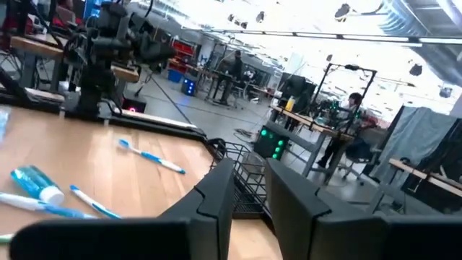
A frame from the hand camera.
From which side should air be blown at the blue bottle near (x=29, y=177) to move it away from the photo's middle, right or left?

right

A vertical line starts at the photo's centre and slides sideways. To reach a side edge without ever crossing the blue bottle near (x=29, y=177), which way should it slide, left or right?

right

Suppose the picture is rotated 360 degrees. Which side of the gripper would the white cap near (x=52, y=195) then be on, right or left?

left

